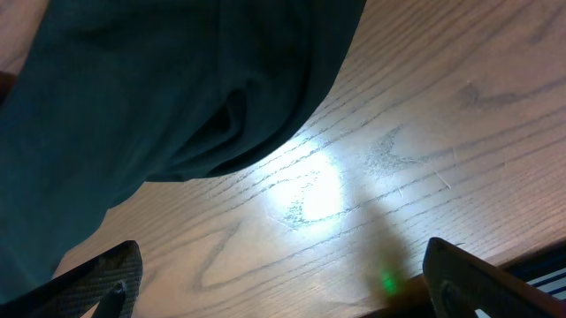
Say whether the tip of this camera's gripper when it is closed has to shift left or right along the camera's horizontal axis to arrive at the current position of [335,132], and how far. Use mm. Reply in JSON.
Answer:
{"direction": "right", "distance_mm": 43}

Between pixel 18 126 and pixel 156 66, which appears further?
pixel 18 126

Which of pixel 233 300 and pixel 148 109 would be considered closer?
pixel 148 109

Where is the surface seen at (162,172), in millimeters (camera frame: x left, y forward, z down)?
(97, 234, 12)

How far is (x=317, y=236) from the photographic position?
274 mm

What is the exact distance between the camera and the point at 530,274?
0.911 ft

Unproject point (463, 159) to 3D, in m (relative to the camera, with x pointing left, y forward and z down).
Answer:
(-0.151, 0.234, 0.001)

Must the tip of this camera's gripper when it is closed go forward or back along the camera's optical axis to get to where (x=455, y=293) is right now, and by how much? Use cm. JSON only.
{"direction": "back", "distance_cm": 1.8}

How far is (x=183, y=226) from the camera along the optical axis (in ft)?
0.89

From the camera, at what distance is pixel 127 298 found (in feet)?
0.29

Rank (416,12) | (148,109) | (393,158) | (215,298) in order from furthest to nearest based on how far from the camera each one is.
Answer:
1. (215,298)
2. (393,158)
3. (148,109)
4. (416,12)

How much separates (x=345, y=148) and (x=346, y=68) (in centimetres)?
6.3

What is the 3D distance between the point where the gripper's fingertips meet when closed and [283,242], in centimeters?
18.9

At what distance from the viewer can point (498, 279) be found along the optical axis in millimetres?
66

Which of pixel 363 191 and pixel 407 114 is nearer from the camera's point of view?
pixel 407 114

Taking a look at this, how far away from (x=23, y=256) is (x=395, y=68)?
0.37m

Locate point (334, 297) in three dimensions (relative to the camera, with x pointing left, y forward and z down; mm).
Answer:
(-60, 315, 154)

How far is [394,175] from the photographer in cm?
24.2

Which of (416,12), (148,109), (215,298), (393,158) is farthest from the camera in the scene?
(215,298)

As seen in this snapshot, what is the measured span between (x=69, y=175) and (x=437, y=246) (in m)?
0.27

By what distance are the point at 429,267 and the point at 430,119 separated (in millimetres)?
158

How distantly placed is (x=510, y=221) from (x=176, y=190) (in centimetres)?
30.6

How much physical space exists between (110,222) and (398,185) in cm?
26.5

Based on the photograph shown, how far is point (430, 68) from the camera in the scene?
7.89 inches

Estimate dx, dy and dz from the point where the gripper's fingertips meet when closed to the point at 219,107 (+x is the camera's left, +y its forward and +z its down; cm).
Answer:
(4.3, 11.1, -7.1)

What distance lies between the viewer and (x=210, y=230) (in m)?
0.27

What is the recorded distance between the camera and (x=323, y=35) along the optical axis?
0.19 metres
